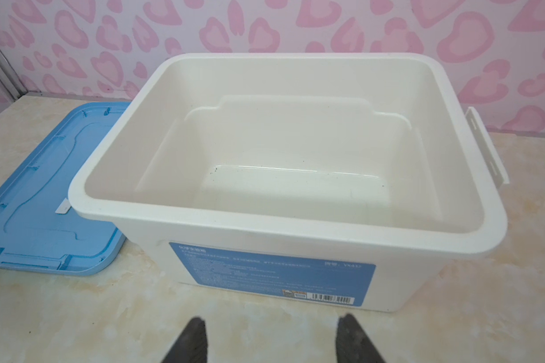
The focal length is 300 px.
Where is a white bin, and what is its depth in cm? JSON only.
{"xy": [290, 175], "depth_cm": 45.8}
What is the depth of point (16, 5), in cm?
59.1
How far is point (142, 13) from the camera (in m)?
0.540
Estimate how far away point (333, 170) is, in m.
0.450
